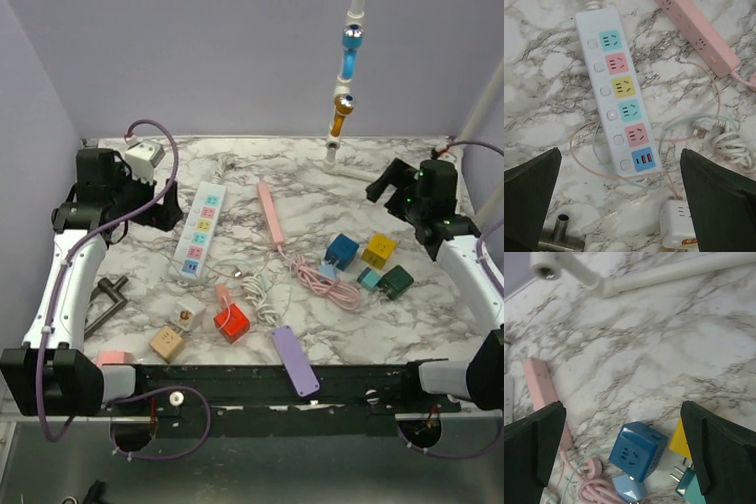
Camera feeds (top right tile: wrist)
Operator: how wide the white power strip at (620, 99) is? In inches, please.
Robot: about 3.0 inches
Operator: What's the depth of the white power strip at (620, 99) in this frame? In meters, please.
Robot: about 0.345 meters
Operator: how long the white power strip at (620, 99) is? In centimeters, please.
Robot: about 28.9 centimeters
